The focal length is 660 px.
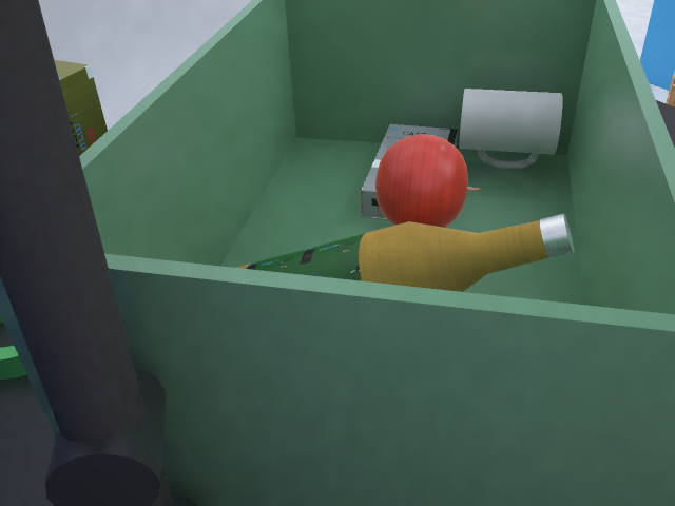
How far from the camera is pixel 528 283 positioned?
674mm

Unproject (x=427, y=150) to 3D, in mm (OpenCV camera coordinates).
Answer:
(72, -82, 528)

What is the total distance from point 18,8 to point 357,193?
61.9 centimetres

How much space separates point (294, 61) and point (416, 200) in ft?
1.448

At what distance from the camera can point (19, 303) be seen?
285 mm

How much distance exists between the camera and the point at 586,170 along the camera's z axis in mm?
714

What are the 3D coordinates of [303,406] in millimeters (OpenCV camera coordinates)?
(-20, 90, 390)

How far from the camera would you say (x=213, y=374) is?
391 millimetres

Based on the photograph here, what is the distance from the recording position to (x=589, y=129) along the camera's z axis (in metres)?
0.727

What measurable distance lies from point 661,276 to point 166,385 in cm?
30.8

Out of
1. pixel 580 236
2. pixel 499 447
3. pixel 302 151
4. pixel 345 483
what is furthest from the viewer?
pixel 302 151

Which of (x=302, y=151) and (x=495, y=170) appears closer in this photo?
(x=495, y=170)

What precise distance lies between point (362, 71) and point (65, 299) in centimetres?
66.7

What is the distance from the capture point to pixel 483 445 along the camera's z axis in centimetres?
37.6

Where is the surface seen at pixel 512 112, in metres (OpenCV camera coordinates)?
(0.205, -0.165, 0.777)

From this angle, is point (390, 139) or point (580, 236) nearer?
point (580, 236)

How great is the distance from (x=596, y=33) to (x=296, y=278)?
0.568 meters

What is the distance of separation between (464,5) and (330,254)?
0.438 m

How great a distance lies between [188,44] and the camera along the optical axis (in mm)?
1153

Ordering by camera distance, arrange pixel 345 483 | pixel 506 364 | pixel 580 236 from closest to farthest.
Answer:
pixel 506 364
pixel 345 483
pixel 580 236

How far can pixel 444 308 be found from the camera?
1.060ft

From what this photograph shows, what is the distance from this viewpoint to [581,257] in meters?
0.692

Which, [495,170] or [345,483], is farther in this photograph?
[495,170]
